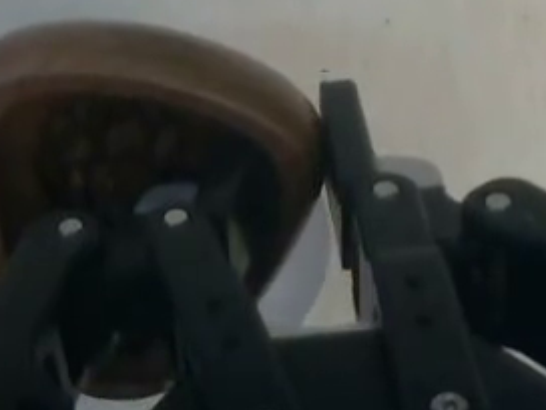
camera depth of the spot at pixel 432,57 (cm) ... 41.8
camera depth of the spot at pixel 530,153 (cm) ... 43.7
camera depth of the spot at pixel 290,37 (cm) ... 41.3
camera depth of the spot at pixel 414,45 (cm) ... 41.6
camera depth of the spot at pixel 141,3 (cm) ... 40.6
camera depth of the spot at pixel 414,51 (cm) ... 41.6
